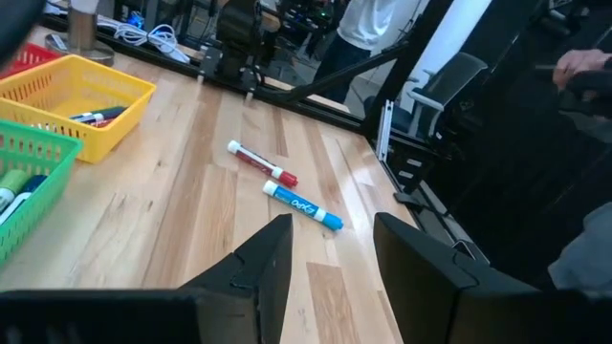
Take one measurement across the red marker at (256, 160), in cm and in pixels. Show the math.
Actual size ~ 12.1 cm
Endpoints: (228, 144), (296, 184)
Apparent size = sqrt((296 - 228)**2 + (184 - 144)**2) = 79 px
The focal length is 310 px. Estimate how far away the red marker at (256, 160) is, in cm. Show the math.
Distance from the camera = focal length * actual size / apparent size = 310 * 12.1 / 79 = 47.5 cm
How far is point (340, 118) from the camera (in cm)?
78.7
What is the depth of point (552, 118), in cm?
196.8
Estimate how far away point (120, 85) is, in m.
0.431
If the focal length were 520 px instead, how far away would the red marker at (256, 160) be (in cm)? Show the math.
Distance from the camera = focal length * actual size / apparent size = 520 * 12.1 / 79 = 79.6 cm
